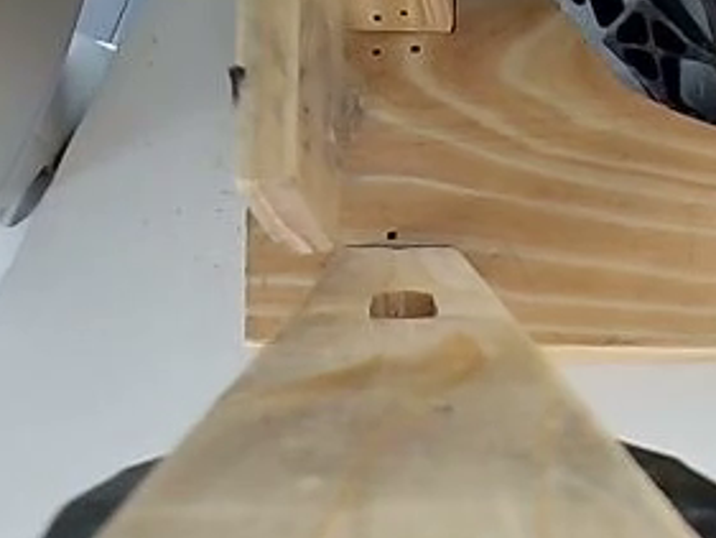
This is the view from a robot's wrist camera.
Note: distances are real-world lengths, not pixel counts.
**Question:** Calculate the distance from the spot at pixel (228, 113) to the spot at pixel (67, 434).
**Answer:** Approximately 5 in.

